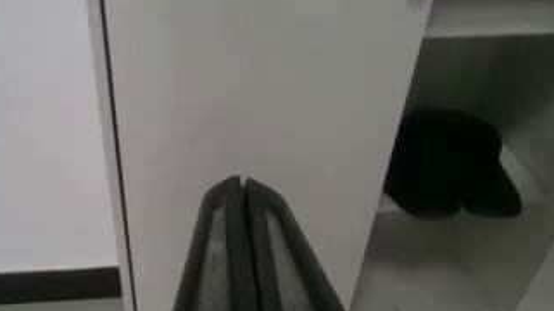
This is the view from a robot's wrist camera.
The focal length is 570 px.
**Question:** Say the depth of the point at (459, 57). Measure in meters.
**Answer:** 0.76

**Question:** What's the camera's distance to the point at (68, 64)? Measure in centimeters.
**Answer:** 64

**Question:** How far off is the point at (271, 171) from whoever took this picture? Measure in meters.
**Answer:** 0.47

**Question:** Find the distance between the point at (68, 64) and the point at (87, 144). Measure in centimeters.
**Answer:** 11

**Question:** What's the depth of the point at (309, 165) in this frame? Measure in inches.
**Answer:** 19

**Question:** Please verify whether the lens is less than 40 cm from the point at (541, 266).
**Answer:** no

